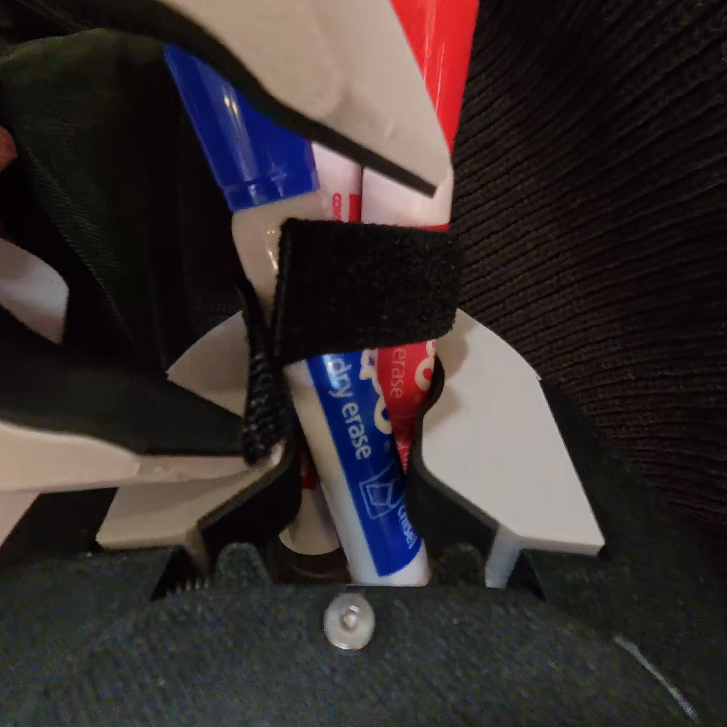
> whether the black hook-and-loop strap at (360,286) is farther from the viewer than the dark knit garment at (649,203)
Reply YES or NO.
NO.
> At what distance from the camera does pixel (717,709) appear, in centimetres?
Approximately 5.1 cm.
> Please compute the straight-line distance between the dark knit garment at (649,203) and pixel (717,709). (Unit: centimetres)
Approximately 11.4 cm.
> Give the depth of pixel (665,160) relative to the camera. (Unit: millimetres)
Approximately 109 mm.
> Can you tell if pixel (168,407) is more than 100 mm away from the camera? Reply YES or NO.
NO.
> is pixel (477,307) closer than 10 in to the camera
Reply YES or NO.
YES.
